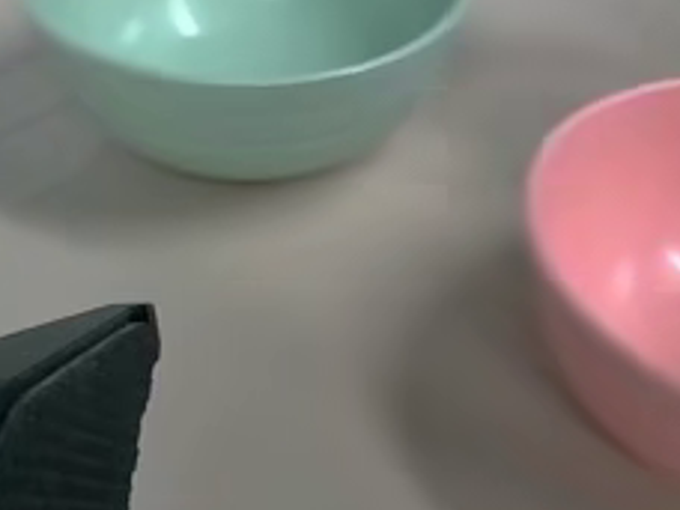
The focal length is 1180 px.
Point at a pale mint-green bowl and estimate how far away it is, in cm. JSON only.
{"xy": [252, 31], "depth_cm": 39.4}
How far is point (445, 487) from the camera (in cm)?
27.0
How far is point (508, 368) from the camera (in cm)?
29.9
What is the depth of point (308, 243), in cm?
33.1
